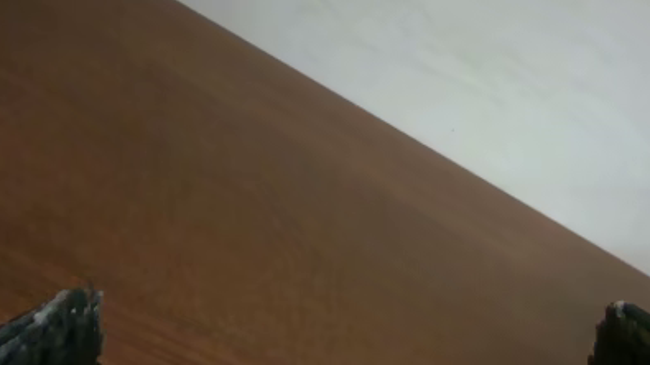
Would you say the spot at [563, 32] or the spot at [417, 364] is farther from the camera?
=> spot at [563, 32]
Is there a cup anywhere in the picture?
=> No, there's no cup in view.
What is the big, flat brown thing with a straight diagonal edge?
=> A wooden surface, like a tabletop
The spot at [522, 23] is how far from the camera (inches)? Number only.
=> 22.0
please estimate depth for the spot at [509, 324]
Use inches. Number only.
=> 17.6
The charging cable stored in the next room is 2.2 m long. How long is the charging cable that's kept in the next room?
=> The charging cable is 2.2 m long.
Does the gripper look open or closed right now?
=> The gripper is open, with its two fingers far apart.
